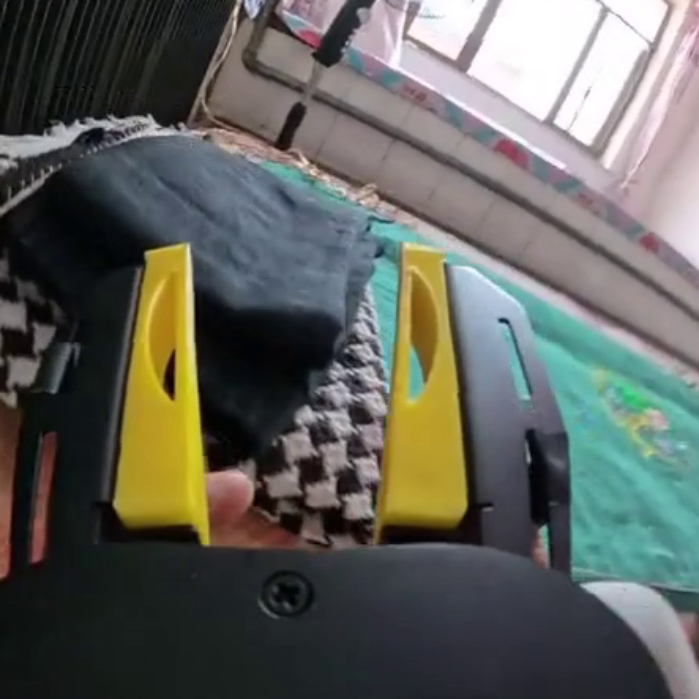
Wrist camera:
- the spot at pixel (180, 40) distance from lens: 93 cm
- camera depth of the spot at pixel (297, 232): 48 cm
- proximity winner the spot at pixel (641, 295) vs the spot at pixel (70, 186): the spot at pixel (70, 186)
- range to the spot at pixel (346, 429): 41 cm
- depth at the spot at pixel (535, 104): 351 cm
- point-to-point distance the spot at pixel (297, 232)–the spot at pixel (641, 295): 268 cm
